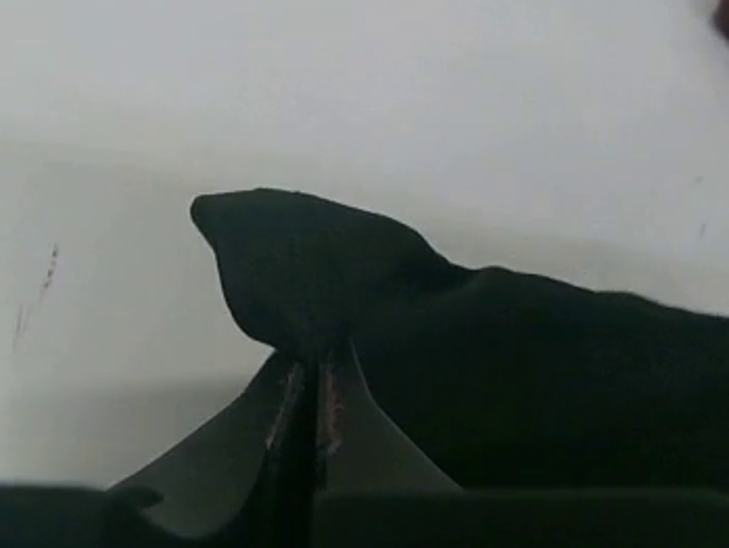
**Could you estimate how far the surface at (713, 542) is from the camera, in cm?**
The depth is 3.3 centimetres.

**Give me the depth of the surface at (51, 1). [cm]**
Around 37.5 centimetres.

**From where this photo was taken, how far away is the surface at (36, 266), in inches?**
The depth is 13.6 inches.

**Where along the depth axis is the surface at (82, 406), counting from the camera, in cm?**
About 34.3 centimetres.

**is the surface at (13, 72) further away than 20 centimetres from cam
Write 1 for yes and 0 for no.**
1

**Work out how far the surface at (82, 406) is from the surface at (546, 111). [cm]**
Somewhere around 33.2 centimetres.

